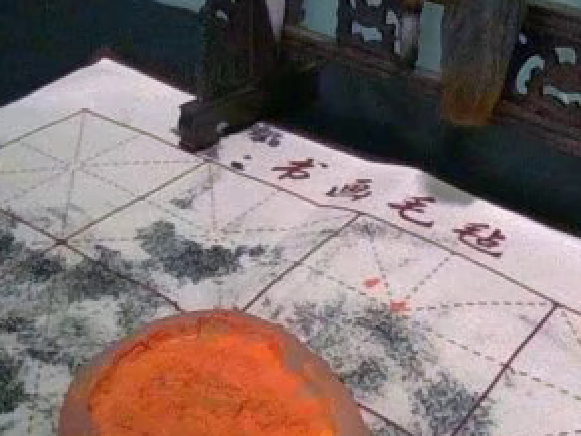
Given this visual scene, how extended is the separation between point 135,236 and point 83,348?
0.077 metres

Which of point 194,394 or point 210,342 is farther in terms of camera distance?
point 210,342

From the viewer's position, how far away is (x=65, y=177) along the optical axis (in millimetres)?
416

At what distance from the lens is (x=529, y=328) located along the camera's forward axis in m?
0.311

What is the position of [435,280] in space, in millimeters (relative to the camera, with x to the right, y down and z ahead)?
(62, 27, 336)

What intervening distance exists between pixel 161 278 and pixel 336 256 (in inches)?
3.03

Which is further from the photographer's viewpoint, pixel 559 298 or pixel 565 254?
pixel 565 254

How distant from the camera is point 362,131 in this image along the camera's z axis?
45.3 centimetres

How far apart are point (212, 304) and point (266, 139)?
143mm

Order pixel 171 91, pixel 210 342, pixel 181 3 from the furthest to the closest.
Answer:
pixel 181 3, pixel 171 91, pixel 210 342

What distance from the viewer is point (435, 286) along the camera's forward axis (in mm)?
333

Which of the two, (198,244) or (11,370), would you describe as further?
(198,244)

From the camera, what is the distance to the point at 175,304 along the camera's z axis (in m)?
0.329

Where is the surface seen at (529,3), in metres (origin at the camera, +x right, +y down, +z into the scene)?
(0.096, -0.086, 0.322)

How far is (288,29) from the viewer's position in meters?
0.421

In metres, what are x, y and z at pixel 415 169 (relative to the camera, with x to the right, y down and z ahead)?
(0.065, -0.024, 0.412)

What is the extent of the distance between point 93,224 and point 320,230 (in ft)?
0.354

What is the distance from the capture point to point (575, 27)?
0.314 m

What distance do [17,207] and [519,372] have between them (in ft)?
0.819

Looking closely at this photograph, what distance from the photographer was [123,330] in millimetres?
317

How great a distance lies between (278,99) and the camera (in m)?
0.467

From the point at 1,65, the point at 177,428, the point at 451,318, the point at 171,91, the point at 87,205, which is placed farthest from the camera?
the point at 1,65

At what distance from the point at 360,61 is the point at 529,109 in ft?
0.298
